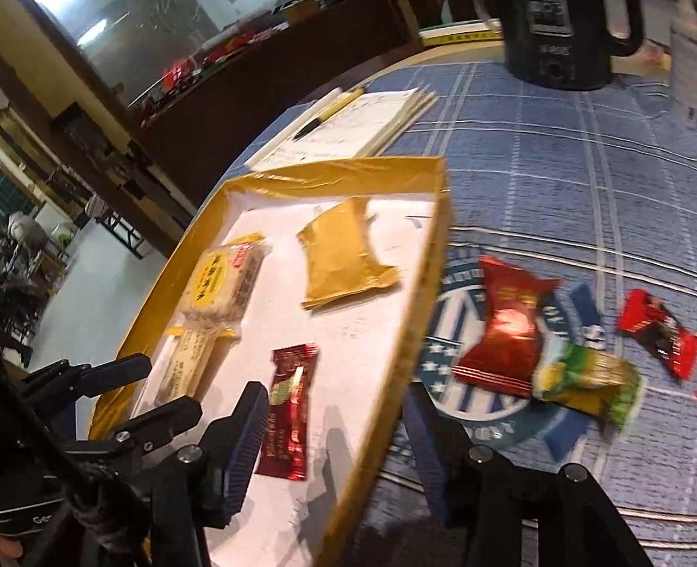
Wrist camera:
pixel (500, 332) distance from viewpoint	151 mm
pixel (542, 380) distance to camera	134 mm
distance camera to pixel (113, 205)	1037 mm
pixel (376, 374) depth (from camera)	192 mm
estimated 3D distance, pixel (500, 332) to pixel (113, 205)	1360 mm
camera depth of pixel (204, 170)	1186 mm
lens-to-pixel (131, 466) distance	104 mm
